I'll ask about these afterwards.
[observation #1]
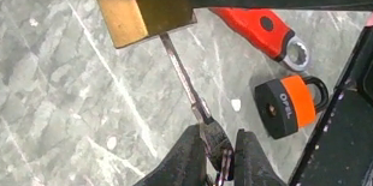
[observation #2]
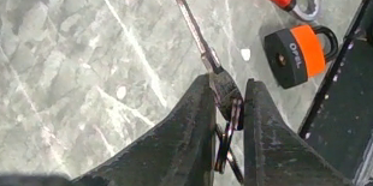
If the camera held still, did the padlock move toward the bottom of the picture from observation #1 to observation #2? no
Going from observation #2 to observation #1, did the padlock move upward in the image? no
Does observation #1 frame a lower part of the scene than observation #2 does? no
